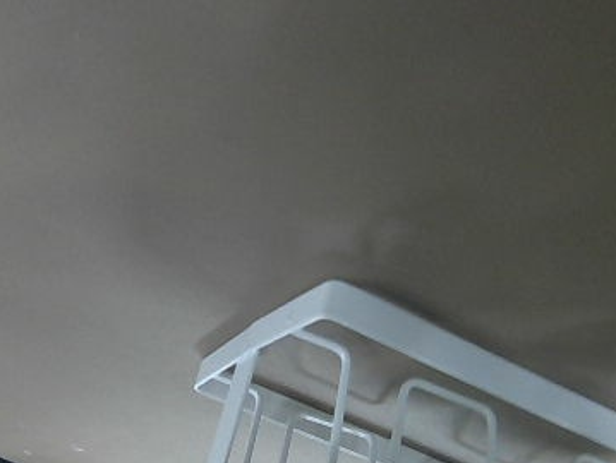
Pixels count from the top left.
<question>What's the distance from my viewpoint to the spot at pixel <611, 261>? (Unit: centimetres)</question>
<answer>Depth: 22 cm.</answer>
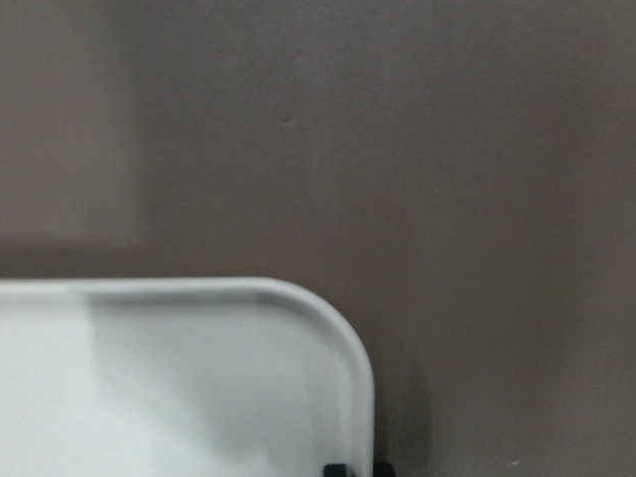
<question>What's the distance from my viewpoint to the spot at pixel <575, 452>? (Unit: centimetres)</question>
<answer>Depth: 15 cm.</answer>
